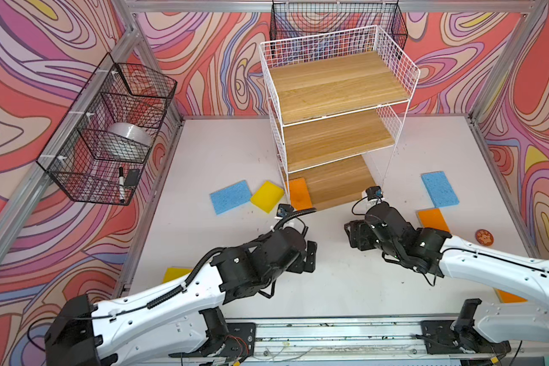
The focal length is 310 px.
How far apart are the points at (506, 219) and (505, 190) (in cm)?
15.4
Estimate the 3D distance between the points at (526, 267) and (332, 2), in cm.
79.2
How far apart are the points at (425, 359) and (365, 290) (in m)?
0.197
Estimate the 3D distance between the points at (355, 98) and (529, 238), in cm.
75.3
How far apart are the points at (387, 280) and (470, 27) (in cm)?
83.1
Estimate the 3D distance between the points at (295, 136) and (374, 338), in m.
0.538
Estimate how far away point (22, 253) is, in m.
0.597
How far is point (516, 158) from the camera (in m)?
1.042
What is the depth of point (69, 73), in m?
0.718
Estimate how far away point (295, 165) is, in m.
0.779
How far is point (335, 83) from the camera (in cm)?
73.0
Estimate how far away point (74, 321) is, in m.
0.457
